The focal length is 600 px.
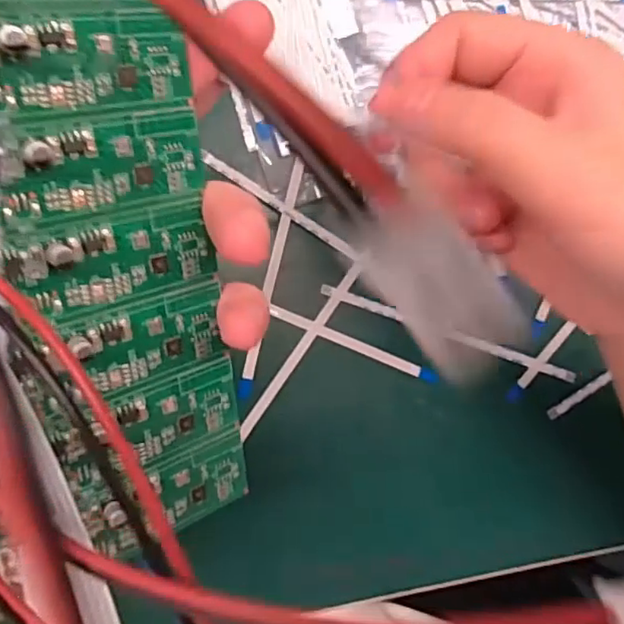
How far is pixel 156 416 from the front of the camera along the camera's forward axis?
155 millimetres

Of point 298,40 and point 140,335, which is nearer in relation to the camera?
point 140,335

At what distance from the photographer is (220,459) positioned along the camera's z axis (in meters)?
0.172

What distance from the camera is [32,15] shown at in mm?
114

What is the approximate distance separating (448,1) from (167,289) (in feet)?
0.625

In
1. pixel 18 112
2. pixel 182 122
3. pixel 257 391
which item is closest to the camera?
pixel 18 112

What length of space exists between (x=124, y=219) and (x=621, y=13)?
0.253 metres

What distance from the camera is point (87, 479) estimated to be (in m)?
0.148

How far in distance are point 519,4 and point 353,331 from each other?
0.162m

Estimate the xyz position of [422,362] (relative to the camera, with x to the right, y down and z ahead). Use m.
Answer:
(0.047, 0.021, 0.260)

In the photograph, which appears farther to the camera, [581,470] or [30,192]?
[581,470]

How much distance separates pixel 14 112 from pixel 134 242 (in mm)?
38

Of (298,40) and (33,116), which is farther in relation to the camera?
(298,40)

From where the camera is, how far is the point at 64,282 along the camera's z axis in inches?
5.21

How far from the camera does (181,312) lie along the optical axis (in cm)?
15.3

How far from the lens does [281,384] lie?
9.91 inches

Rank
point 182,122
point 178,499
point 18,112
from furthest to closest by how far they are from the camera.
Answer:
point 178,499, point 182,122, point 18,112

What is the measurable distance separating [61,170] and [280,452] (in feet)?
0.533

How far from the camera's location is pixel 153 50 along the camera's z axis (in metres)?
0.131

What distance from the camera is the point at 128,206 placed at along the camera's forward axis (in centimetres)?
13.7

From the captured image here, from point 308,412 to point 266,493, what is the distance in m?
0.037

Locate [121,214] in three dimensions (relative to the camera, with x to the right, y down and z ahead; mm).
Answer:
(-44, -22, 137)

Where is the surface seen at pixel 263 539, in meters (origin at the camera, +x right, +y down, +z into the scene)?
(-0.020, 0.092, 0.256)
